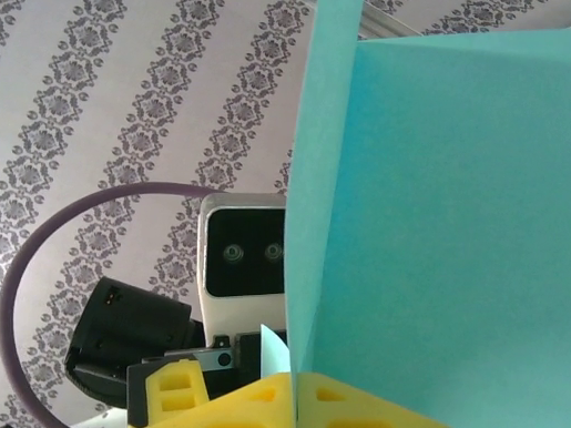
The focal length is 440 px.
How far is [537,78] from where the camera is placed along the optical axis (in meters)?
0.137

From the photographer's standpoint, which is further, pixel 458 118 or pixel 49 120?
pixel 49 120

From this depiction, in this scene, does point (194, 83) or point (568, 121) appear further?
point (194, 83)

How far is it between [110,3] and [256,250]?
2.094 ft

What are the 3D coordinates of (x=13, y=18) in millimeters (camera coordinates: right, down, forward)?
(-392, -282, 643)

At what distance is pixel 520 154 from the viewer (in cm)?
13.5

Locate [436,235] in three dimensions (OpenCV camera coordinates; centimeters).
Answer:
(4.7, 0.7, 13.4)

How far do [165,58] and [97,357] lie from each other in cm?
56.7

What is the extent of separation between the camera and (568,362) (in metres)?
0.128

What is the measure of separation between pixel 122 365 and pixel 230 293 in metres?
0.089

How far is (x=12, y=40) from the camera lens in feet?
2.116

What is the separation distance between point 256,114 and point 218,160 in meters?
0.096

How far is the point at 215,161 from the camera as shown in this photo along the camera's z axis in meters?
0.710

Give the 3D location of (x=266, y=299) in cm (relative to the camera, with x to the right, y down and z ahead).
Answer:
(-0.8, 3.5, 17.8)

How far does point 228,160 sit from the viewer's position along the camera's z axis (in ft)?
2.339

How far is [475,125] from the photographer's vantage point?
137 millimetres

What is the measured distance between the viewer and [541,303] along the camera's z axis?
130 millimetres

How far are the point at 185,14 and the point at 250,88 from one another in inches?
5.68

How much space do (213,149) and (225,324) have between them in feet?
1.829

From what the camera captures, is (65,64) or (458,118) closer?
(458,118)

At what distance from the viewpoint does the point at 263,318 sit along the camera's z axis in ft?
0.598
